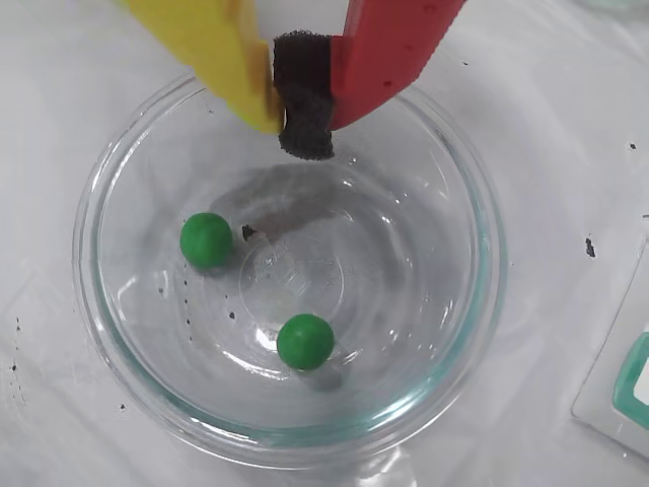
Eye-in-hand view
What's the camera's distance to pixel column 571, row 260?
Depth: 16.2 centimetres.
